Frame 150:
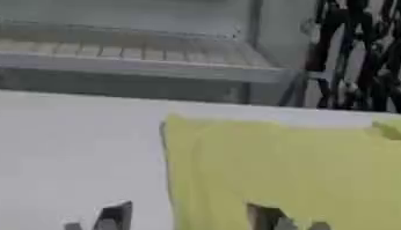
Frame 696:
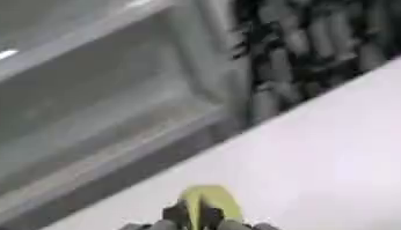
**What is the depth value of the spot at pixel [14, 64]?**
98.4 centimetres

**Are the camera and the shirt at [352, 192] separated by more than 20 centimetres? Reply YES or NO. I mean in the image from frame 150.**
YES

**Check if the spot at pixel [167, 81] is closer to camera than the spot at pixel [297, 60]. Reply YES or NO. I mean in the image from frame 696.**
NO

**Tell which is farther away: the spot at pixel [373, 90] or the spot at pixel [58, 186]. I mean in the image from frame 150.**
the spot at pixel [373, 90]

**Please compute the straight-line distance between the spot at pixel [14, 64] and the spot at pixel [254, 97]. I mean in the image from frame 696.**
87.4 centimetres

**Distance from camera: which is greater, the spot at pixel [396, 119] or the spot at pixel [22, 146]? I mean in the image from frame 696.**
the spot at pixel [22, 146]

